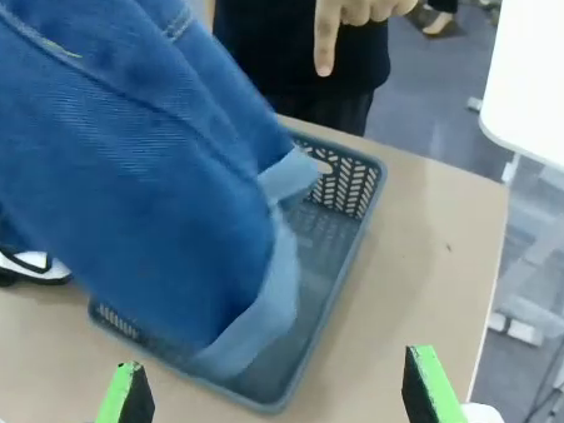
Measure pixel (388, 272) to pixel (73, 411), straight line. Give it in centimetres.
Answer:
43.8 centimetres
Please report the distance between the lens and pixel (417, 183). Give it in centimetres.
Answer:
64.5 centimetres
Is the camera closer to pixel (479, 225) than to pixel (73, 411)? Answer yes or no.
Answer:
no
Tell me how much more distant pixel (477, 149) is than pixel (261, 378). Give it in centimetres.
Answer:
132.7 centimetres
